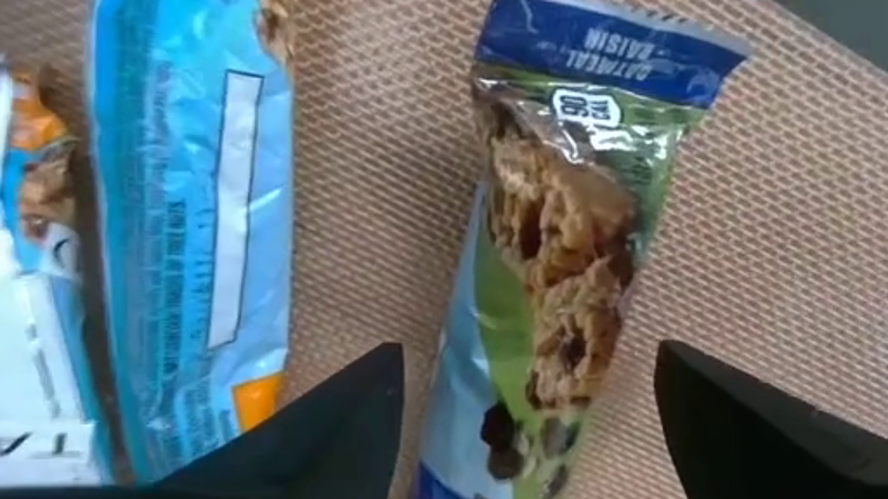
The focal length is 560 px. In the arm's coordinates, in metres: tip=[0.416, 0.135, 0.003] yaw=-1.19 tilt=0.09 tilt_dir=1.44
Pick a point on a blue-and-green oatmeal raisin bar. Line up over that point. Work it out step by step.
Blue-and-green oatmeal raisin bar: pixel (555, 283)
Where the gripper would land: (529, 363)
Error right in the image: about 0.004 m
Error up in the image: about 0.021 m
Image right, in the arm's axes = (cos(yaw), sin(yaw)) = (cos(-1.19), sin(-1.19)) = (0.372, -0.928)
Image up, in the arm's axes = (-sin(yaw), cos(yaw)) = (0.928, 0.372)
Move = error right * image right + error up * image up = 0.004 * (0.372, -0.928) + 0.021 * (0.928, 0.372) = (0.021, 0.004) m
Target = tip + move = (0.416, 0.135) + (0.021, 0.004) = (0.437, 0.139) m
Length of the move = sqrt(0.021^2 + 0.004^2) = 0.021 m
Lined up already (within 0.02 m)? 0.021 >= 0.02, so no
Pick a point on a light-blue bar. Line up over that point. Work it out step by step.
Light-blue bar: pixel (191, 213)
Where the gripper would land: (529, 363)
Error right in the image: about -0.053 m
Error up in the image: about 0.032 m
Image right, in the arm's axes = (cos(yaw), sin(yaw)) = (cos(-1.19), sin(-1.19)) = (0.372, -0.928)
Image up, in the arm's axes = (-sin(yaw), cos(yaw)) = (0.928, 0.372)
Move = error right * image right + error up * image up = -0.053 * (0.372, -0.928) + 0.032 * (0.928, 0.372) = (0.010, 0.061) m
Target = tip + move = (0.416, 0.135) + (0.010, 0.061) = (0.426, 0.196) m
Length of the move = sqrt(0.010^2 + 0.061^2) = 0.062 m
Lined up already (within 0.02 m)? 0.062 >= 0.02, so no
